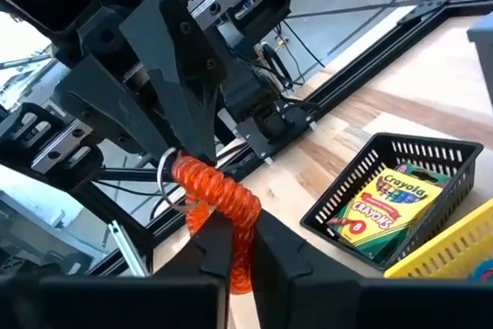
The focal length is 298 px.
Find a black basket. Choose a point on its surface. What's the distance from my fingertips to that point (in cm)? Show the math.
Where the fingertips would meet: pixel (240, 216), depth ≈ 10.9 cm
Black basket: pixel (453, 156), depth ≈ 29.6 cm
Ahead = object depth - fingertip depth = 29.6 - 10.9 = 18.7 cm
Right of the fingertips ≈ 23.3 cm
Down from the fingertips ≈ -2.8 cm
Total distance = √(ahead² + right² + down²) = √(18.7² + 23.3² + (-2.8)²) = 30.0 cm
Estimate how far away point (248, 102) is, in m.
0.525
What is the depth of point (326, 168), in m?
0.469
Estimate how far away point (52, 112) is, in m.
0.176
